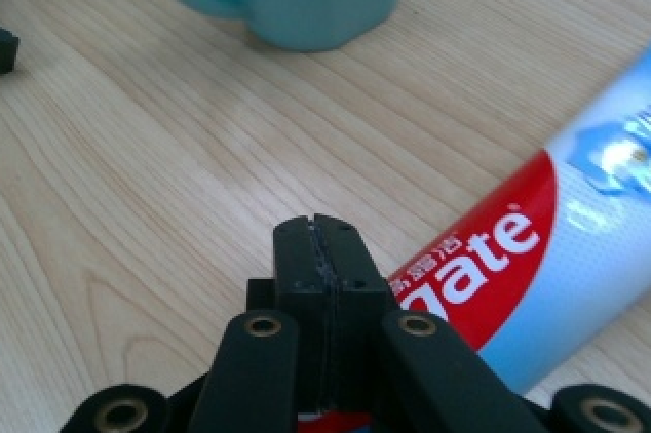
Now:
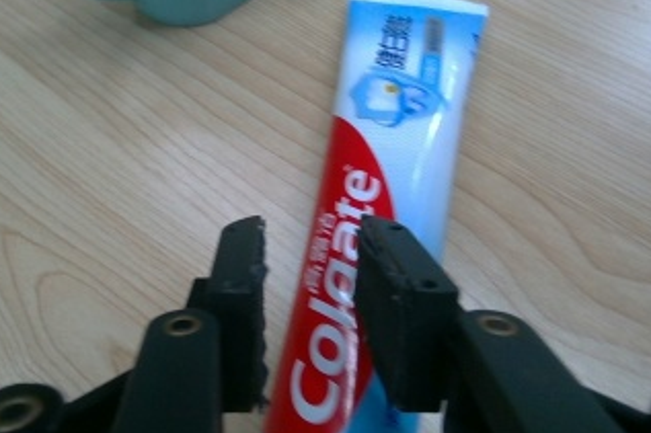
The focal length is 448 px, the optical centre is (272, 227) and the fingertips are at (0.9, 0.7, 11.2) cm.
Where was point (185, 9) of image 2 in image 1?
[305, 31]
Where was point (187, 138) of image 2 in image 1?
[307, 185]
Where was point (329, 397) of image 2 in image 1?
out of view
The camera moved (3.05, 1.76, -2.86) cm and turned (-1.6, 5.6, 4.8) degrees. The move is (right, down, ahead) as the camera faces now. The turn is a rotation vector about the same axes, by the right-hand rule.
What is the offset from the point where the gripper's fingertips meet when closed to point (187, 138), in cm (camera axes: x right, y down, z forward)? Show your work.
Match in image 1: (307, 185)
Lens distortion: small
With the camera's turn undone = (307, 185) rotated by (1.6, -5.6, -4.8) degrees = (259, 172)
Parallax in x = 259 - 187 = 72 px
Pixels from centre = 259 - 272 = -13 px
Depth = (focal length * move right - pixels from centre * move ahead) / parallax = (448 * 3.05 - (-13) * (-2.86)) / 72 = (1366.4 - 37.18) / 72 = 1329.22 / 72 = 18.5 cm
Right of the camera = (x - centre x) * depth / focal length = (187 - 272) * 18.5 / 448 = -3.5 cm
Down from the camera = (y - centre y) * depth / focal length = (138 - 227) * 18.5 / 448 = -3.7 cm
Offset = (right, down, depth) - fingertips = (-3.5, -3.7, 18.5) - (0.9, 0.7, 11.2) = (-4.4, -4.4, 7.3) cm
Is that point where the fingertips would close? no
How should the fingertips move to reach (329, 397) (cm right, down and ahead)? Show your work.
Match in image 1: out of view, so can't triangulate
Estimated depth ~ 9.0 cm
Right of the camera = (x - centre x) * depth / focal length = (329 - 272) * 9.0 / 448 = 1.1 cm
Down from the camera = (y - centre y) * depth / focal length = (397 - 227) * 9.0 / 448 = 3.4 cm
Offset = (right, down, depth) - fingertips = (1.1, 3.4, 9.0) - (0.9, 0.7, 11.2) = (0.2, 2.7, -2.2) cm
Is that point where the fingertips would close? no
